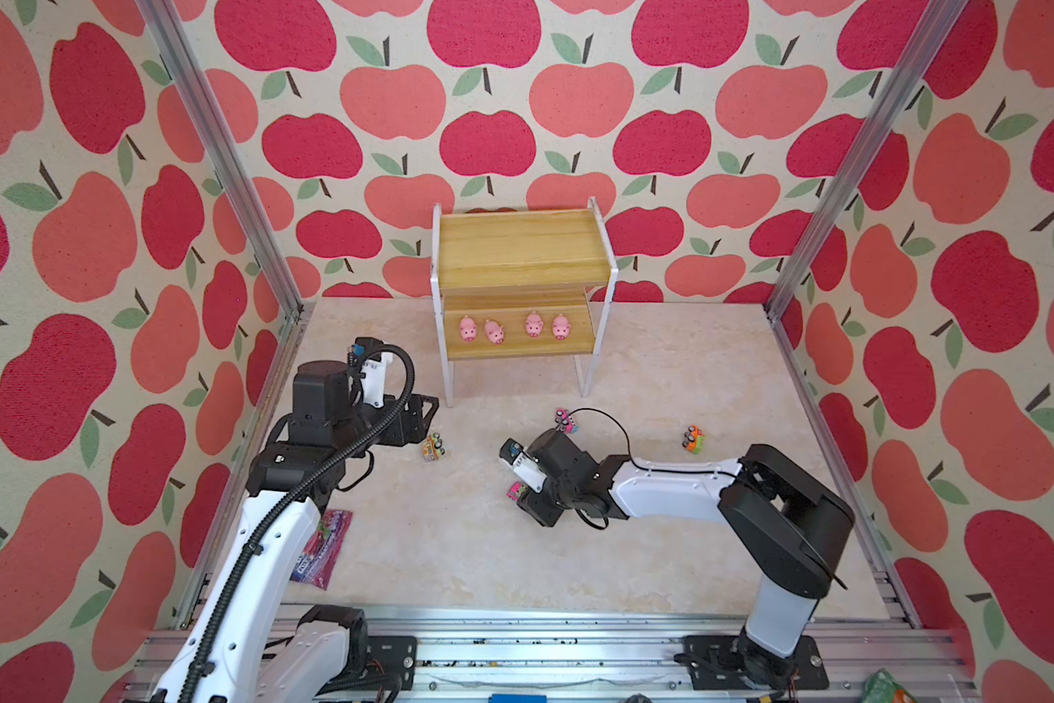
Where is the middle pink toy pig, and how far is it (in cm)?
(495, 332), 93.6 cm
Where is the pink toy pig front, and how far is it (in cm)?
(561, 326), 95.0 cm
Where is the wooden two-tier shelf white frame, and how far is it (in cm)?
(508, 284), 80.2 cm
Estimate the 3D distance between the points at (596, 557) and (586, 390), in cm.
33.2
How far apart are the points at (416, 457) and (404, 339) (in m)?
0.315
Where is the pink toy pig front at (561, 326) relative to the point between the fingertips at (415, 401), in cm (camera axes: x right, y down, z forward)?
24.2, -12.6, 17.9
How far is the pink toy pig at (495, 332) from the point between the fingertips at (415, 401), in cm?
23.2
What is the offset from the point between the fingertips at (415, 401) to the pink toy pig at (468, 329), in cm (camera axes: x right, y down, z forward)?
6.8, -11.9, 17.2
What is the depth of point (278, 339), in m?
1.226
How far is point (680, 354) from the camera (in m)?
1.147
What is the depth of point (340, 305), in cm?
123.8
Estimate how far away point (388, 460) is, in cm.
97.8
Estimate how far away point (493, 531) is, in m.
0.891
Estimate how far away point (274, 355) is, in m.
1.203
